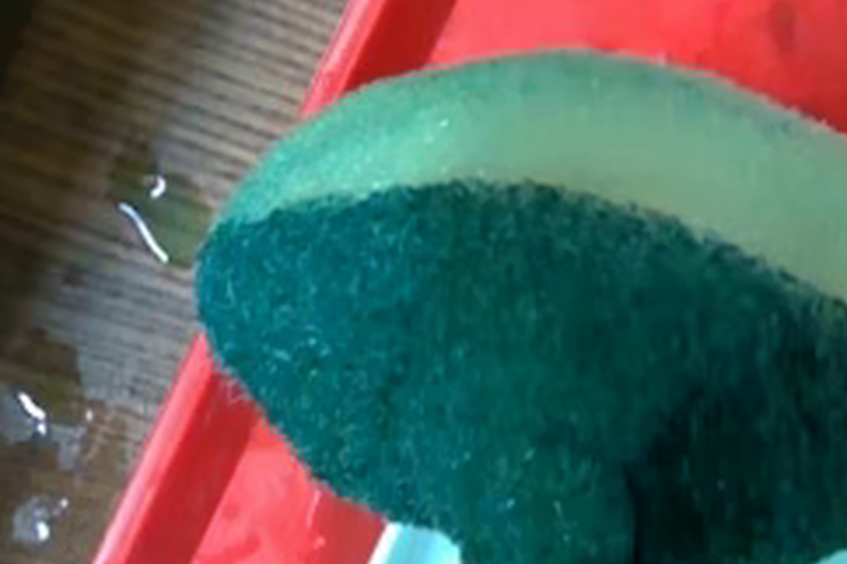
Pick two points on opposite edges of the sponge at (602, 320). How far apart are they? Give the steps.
Physical span: about 3.8 cm
Edge pixels: (423, 528), (785, 109)
Span in pixels = sqrt((785 - 423)^2 + (528 - 109)^2) = 554 px
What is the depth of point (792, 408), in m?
0.072
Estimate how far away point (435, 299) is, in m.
0.072
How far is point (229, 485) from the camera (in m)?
0.183
